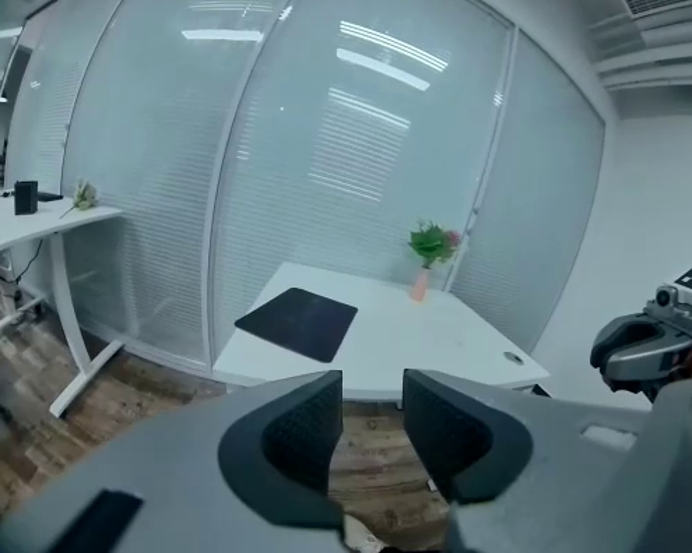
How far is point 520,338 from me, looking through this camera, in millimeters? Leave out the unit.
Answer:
1219
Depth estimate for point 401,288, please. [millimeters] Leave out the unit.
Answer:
896
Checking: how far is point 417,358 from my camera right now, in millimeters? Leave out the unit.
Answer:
458
